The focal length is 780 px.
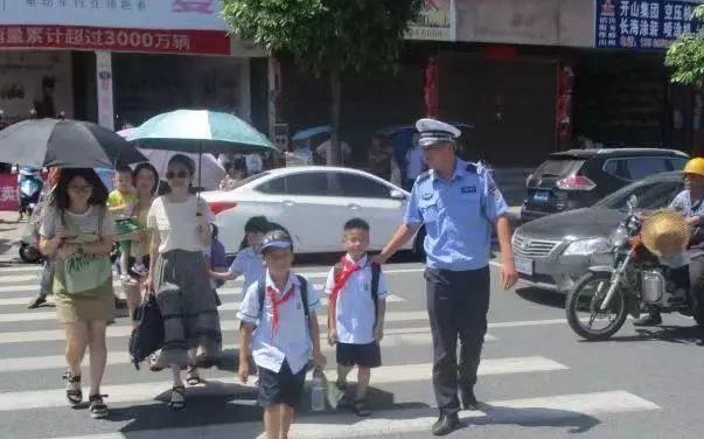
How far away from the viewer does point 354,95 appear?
63.9 feet

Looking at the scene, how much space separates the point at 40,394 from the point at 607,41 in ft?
59.2

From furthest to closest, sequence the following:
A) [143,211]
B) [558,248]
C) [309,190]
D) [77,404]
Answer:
[309,190], [558,248], [143,211], [77,404]

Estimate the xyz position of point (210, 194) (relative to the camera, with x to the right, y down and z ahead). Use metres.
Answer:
(-1.96, -0.35, 10.85)

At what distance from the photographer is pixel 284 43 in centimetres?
1356

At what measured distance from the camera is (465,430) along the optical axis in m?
4.96

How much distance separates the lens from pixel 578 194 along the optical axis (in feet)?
40.0

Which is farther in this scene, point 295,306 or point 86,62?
point 86,62

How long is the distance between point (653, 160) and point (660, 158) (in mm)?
136

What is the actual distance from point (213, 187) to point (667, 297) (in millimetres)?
7622

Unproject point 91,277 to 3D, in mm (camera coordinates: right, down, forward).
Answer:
(-1675, 371, 5033)

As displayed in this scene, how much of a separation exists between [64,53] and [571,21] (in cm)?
1252

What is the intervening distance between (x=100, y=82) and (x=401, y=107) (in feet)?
24.9

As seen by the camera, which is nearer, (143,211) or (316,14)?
(143,211)

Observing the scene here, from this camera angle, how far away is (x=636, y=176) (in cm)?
1256

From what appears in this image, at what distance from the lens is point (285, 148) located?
59.8 ft

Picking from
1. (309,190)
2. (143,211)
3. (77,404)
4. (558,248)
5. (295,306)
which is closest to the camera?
(295,306)

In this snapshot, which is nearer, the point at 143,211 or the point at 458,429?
the point at 458,429

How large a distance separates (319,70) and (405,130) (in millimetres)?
3718

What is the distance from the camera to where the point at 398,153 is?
17.2 metres

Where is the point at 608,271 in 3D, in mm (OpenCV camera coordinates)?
(2323, 469, 7116)

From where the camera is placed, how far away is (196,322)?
17.7 feet

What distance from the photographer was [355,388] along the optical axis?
557 cm
